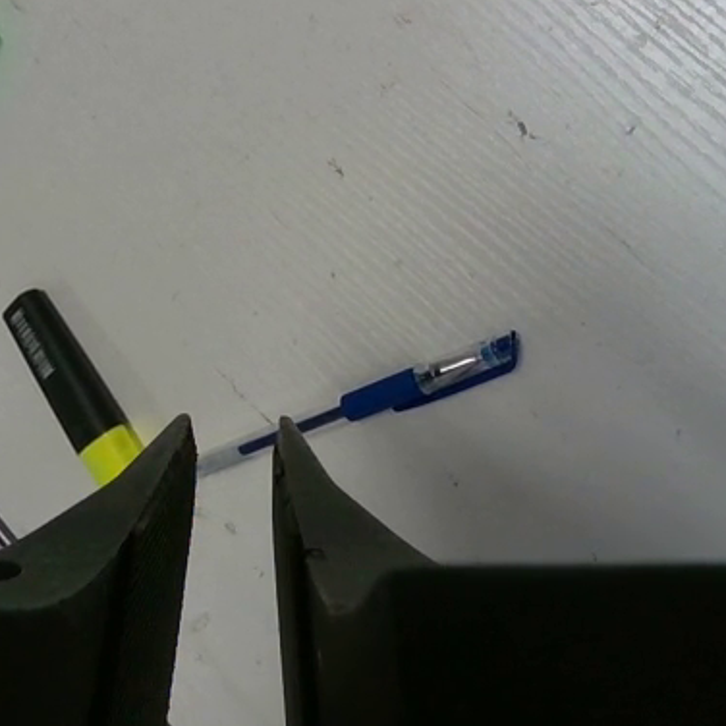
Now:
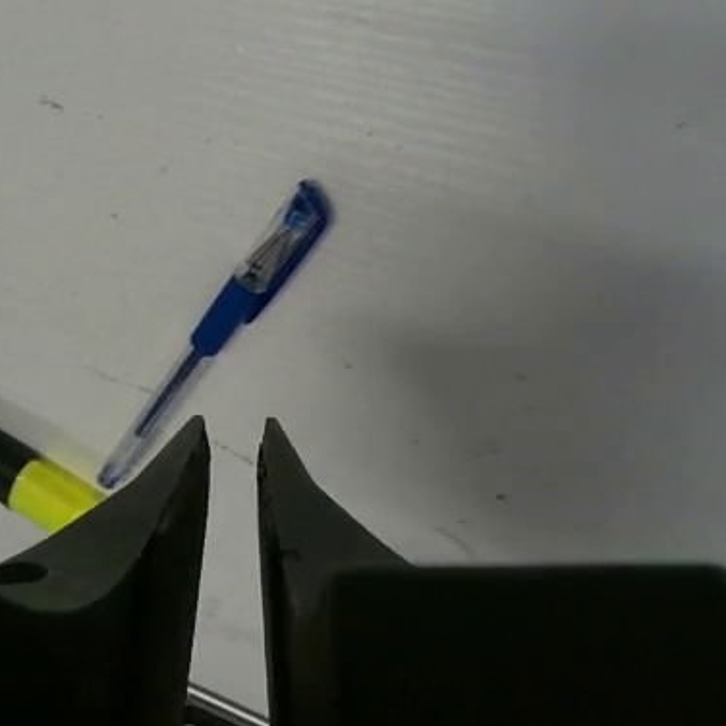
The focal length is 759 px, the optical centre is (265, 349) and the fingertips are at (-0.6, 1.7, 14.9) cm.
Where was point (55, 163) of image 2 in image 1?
[308, 210]
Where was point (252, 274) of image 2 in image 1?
[429, 376]
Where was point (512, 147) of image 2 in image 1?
[687, 389]
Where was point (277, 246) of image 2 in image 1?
[464, 366]
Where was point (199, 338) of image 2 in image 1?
[347, 402]
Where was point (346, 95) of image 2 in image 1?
[581, 288]
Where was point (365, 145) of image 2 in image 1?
[574, 330]
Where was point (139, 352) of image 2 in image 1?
[280, 385]
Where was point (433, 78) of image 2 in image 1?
[658, 312]
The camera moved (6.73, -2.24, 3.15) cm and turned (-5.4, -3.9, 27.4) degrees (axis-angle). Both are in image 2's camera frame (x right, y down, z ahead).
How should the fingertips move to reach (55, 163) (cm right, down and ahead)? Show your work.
In image 1: (308, 210)
Lens distortion: small
With the camera's turn undone = (308, 210) rotated by (5.4, 3.9, -27.4) degrees = (272, 120)
Disparity in x = 272 - 55 = 217 px
Pixels from centre = 272 - 265 = 7 px
Depth = (focal length * move right - pixels from centre * move ahead) / disparity = (759 * 6.73 - 7 * 3.15) / 217 = (5108.07 - 22.05) / 217 = 5086.02 / 217 = 23.4 cm
Right of the camera = (x - centre x) * depth / focal length = (55 - 265) * 23.4 / 759 = -6.5 cm
Down from the camera = (y - centre y) * depth / focal length = (163 - 349) * 23.4 / 759 = -5.7 cm
From the fingertips = (right, down, depth) - fingertips = (-6.5, -5.7, 23.4) - (-0.6, 1.7, 14.9) = (-5.9, -7.4, 8.5) cm
Would the fingertips close on that exact spot? no
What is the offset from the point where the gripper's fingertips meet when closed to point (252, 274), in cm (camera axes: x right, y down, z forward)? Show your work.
In image 1: (429, 376)
Lens distortion: small
With the camera's turn undone = (429, 376) rotated by (5.4, 3.9, -27.4) degrees = (460, 214)
Disparity in x = 460 - 252 = 208 px
Pixels from centre = 460 - 265 = 195 px
Depth = (focal length * move right - pixels from centre * move ahead) / disparity = (759 * 6.73 - 195 * 3.15) / 208 = (5108.07 - 614.25) / 208 = 4493.82 / 208 = 21.6 cm
Right of the camera = (x - centre x) * depth / focal length = (252 - 265) * 21.6 / 759 = -0.4 cm
Down from the camera = (y - centre y) * depth / focal length = (274 - 349) * 21.6 / 759 = -2.1 cm
From the fingertips = (right, down, depth) - fingertips = (-0.4, -2.1, 21.6) - (-0.6, 1.7, 14.9) = (0.2, -3.8, 6.7) cm
Would the fingertips close on that exact spot? no
